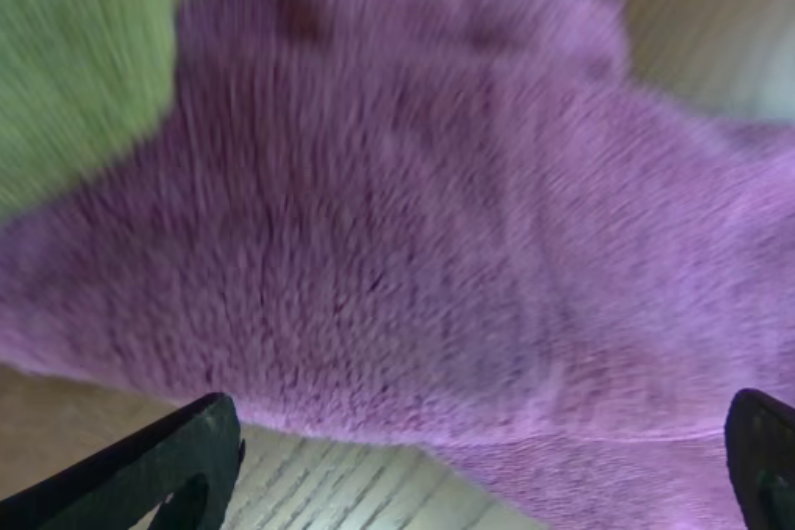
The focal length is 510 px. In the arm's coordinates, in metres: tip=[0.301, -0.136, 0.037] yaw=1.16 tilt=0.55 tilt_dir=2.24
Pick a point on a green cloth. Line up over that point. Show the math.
Green cloth: pixel (75, 21)
Going straight down, the gripper lands at: (443, 398)
Error right in the picture: about -0.065 m
Error up in the picture: about 0.069 m
Picture right, in the arm's axes = (cos(yaw), sin(yaw)) = (cos(1.16), sin(1.16)) = (0.399, 0.917)
Picture up, in the arm's axes = (-sin(yaw), cos(yaw)) = (-0.917, 0.399)
Move = error right * picture right + error up * picture up = -0.065 * (0.399, 0.917) + 0.069 * (-0.917, 0.399) = (-0.089, -0.032) m
Goal = tip + move = (0.301, -0.136) + (-0.089, -0.032) = (0.212, -0.168) m
Distance to move = sqrt((-0.089)^2 + (-0.032)^2) = 0.095 m
Lined up before the move (within 0.02 m)? 0.095 >= 0.02, so no
